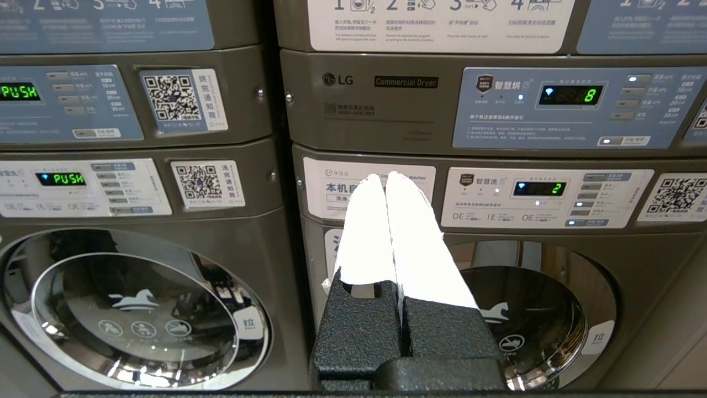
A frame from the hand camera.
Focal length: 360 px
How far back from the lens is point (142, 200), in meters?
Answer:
0.571
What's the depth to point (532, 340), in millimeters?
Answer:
746
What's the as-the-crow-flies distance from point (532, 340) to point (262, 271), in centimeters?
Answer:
57.2
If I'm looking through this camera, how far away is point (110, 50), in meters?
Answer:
0.441
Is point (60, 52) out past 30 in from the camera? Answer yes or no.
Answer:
no
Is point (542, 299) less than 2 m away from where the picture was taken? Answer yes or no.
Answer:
yes
